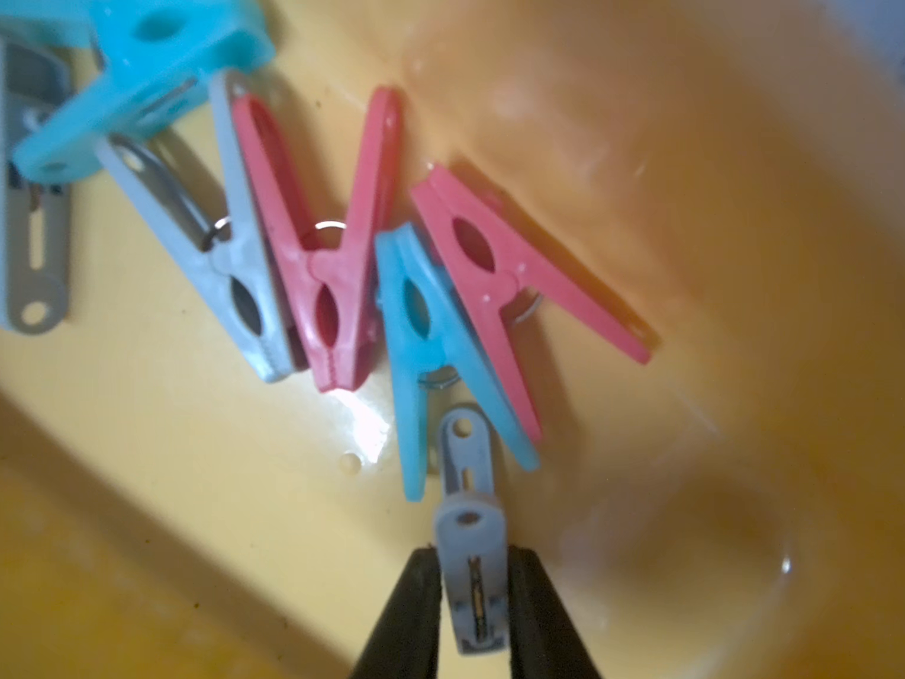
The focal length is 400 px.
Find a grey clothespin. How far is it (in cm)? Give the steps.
Location: (471, 538)
Edges: (434, 533), (506, 526)
Size in the image = √((506 − 434)² + (533 − 526)²) = 72 px
True size ≈ 1.6 cm
Depth = focal length × true size / size in the image = 400 × 1.6 / 72 = 8.9 cm
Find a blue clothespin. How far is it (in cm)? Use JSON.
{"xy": [427, 343], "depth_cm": 8.1}
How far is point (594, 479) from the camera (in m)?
0.099
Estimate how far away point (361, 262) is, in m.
0.077
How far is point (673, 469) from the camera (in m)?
0.097
